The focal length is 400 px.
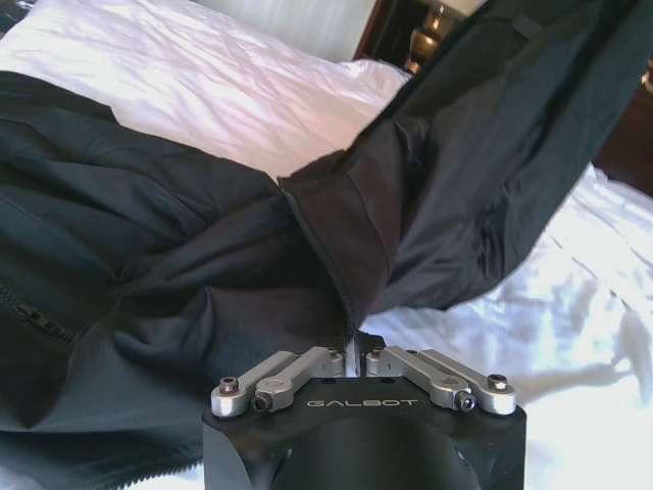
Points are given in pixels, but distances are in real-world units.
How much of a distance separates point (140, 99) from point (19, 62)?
0.164 meters

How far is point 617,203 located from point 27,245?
1.397 m

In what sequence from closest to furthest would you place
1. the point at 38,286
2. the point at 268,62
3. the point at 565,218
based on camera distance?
the point at 38,286
the point at 565,218
the point at 268,62

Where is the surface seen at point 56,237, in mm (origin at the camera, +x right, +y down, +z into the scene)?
(-206, -10, 303)

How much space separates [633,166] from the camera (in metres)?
1.723

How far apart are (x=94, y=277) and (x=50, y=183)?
11.0 cm

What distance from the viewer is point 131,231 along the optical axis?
337 millimetres

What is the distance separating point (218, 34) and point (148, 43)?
1.501 feet

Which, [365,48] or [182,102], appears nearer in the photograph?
[182,102]

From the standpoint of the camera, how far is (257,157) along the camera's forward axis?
636 millimetres

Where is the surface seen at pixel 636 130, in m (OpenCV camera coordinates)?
(1.330, -0.521, 1.722)

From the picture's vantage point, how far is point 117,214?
13.42 inches

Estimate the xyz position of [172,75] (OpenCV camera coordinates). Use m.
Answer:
(-0.287, -0.325, 0.738)

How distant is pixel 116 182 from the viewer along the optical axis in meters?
0.345

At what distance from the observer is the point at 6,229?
30.2 cm

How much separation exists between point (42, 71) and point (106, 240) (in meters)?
0.420

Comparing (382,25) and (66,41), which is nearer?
(66,41)

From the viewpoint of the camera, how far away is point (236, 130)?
2.251ft

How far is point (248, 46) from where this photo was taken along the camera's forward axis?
129.3cm

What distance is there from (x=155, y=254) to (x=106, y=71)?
479 mm

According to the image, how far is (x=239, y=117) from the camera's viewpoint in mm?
727

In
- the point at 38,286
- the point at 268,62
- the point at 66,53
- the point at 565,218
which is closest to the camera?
the point at 38,286

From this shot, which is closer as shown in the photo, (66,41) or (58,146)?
(58,146)
